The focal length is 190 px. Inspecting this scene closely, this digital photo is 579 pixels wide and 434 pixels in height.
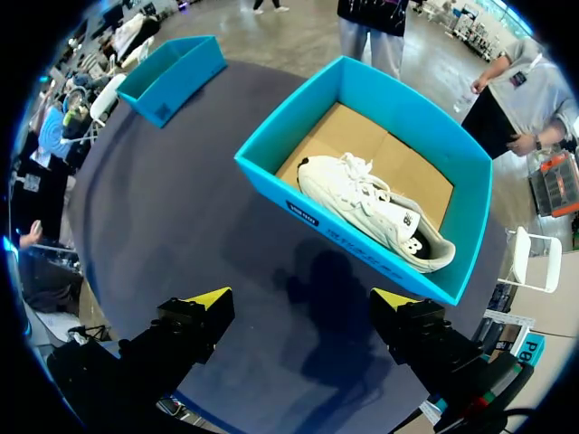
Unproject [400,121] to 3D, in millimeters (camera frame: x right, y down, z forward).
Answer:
(210, -216, 328)

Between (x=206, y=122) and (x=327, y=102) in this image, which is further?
(x=206, y=122)

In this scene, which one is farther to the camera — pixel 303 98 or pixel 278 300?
pixel 278 300

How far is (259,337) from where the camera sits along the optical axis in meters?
0.315

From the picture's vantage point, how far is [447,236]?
11.73 inches

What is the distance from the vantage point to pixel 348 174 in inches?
10.97

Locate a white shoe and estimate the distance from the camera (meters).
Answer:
[375,212], 0.243 meters

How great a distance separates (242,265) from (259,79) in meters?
0.497

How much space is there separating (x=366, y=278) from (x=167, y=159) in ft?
1.778

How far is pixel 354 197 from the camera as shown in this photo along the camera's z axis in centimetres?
26.1

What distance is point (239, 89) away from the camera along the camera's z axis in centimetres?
41.5

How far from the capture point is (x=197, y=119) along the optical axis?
401 millimetres

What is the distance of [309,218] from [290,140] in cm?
15.7

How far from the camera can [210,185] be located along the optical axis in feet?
1.205

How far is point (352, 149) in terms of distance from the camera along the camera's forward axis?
0.369 metres

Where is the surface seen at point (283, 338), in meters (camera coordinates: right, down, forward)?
(-0.036, 0.223, 0.314)

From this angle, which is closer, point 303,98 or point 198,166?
point 303,98

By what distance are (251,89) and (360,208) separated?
0.439 meters
